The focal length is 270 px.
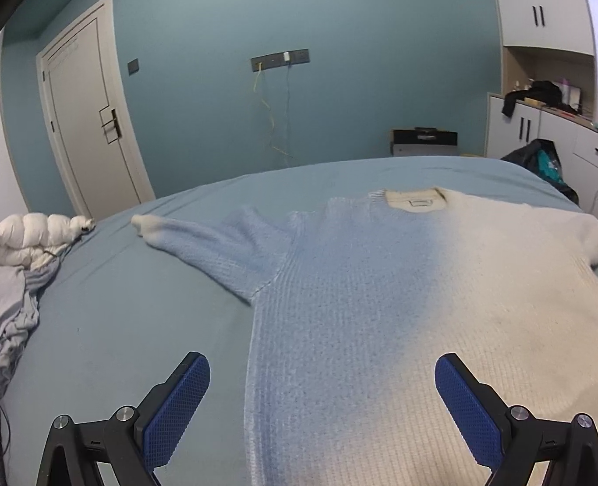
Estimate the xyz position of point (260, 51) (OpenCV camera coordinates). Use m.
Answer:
(-0.236, -1.070, 1.225)

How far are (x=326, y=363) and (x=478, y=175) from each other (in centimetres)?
68.5

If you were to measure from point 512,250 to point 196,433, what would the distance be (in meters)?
0.50

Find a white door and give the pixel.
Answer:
(88, 112)

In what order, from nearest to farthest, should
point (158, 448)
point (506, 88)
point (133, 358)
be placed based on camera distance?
1. point (158, 448)
2. point (133, 358)
3. point (506, 88)

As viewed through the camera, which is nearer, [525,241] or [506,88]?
[525,241]

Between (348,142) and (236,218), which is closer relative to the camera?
(236,218)

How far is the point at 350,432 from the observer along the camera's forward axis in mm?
186

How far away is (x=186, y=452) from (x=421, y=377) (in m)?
0.24

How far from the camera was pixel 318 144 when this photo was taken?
153.1cm

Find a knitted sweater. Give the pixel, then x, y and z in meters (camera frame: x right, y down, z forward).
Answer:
[406, 322], at (0.118, 0.087, 0.272)

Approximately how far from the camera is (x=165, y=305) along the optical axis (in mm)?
371

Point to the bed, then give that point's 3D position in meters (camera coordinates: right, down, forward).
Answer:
[113, 304], at (-0.336, 0.099, 0.393)

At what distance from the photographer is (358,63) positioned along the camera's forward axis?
1243 mm

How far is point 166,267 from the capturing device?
45.6 centimetres

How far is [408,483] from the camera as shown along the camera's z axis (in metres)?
0.14

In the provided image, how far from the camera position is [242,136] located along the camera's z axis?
151.1 cm

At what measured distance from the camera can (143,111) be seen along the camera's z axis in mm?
1388

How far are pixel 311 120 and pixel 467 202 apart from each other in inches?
46.69

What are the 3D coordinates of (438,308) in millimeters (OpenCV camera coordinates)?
(162, 74, 279)
